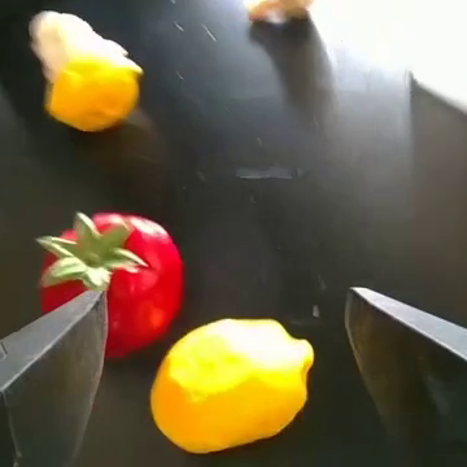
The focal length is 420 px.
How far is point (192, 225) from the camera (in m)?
0.260
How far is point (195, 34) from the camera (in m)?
0.379
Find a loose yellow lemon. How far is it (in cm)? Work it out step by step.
Position in the image: (234, 376)
Opposite edges: (152, 386), (308, 386)
Size in the image = 308 - 152 = 156 px
Actual size ≈ 6.4 cm
Distance = focal length · actual size / size in the image = 420 · 6.4 / 156 = 17.2 cm
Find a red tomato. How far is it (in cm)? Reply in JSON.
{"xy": [122, 280], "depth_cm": 18.0}
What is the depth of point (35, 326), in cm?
8.1
